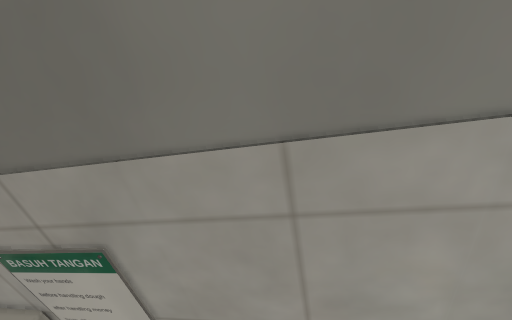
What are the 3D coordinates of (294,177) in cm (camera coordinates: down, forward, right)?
(1.9, 24.4, 4.2)

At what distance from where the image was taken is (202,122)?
0.234 m

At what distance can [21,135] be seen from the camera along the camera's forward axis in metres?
0.276

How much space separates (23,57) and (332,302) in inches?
19.45

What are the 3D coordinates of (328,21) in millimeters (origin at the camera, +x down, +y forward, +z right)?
(-111, 177, 58)

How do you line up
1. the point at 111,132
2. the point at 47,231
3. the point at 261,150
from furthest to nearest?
the point at 47,231 > the point at 111,132 > the point at 261,150

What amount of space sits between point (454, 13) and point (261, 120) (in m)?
0.168

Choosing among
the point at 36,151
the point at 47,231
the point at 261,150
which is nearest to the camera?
the point at 261,150

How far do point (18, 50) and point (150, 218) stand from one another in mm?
229

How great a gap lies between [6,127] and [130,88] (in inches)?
7.39

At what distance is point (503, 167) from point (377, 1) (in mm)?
193

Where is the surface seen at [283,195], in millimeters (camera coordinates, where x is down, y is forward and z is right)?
(41, 257, 32)

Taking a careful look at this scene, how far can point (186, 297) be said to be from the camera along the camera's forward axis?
0.391 meters

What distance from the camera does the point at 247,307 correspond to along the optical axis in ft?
1.246

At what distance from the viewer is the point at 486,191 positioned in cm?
22.1

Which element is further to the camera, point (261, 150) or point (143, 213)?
point (143, 213)

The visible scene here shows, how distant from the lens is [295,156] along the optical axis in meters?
0.231

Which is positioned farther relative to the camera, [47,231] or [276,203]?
[47,231]

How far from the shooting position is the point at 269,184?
0.253m

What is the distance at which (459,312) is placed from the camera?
1.023ft

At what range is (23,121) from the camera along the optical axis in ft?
0.871

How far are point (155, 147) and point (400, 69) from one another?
0.256 m
